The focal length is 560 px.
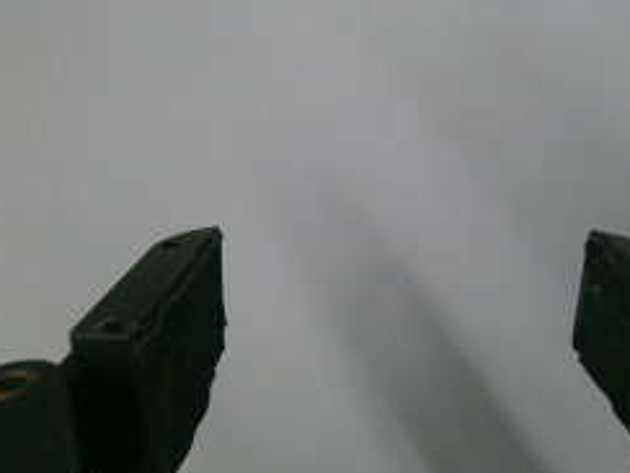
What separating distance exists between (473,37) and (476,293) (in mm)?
83

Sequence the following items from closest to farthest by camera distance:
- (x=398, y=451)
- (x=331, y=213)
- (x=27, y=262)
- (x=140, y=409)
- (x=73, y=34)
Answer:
(x=140, y=409) → (x=398, y=451) → (x=331, y=213) → (x=27, y=262) → (x=73, y=34)

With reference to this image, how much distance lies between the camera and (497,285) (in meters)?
0.152

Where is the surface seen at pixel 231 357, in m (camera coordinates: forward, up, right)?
(0.165, -0.035, -0.024)

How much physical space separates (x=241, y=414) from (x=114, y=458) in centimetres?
9.5

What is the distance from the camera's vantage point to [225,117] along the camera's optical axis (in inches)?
7.47

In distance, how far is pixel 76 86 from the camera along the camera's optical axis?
21.0 cm

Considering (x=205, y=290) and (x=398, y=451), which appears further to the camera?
(x=398, y=451)

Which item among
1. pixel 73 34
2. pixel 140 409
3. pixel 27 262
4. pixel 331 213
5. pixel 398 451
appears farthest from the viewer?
pixel 73 34

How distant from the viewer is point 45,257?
0.191 meters

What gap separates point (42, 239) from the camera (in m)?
0.193

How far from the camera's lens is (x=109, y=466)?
2.66 inches

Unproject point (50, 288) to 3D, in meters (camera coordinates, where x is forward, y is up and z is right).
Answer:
(0.187, -0.017, -0.085)

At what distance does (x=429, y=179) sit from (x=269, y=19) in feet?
0.277

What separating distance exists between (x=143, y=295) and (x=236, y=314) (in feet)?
0.320

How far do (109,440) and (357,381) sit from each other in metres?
0.096

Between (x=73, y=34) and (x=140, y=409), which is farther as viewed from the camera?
(x=73, y=34)

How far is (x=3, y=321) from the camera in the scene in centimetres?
18.7

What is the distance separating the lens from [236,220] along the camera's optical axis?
0.178 metres

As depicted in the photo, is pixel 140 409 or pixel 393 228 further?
pixel 393 228

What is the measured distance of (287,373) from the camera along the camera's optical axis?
159 mm

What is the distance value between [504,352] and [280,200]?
80mm

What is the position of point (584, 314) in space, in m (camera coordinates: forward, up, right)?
(0.092, -0.013, 0.045)
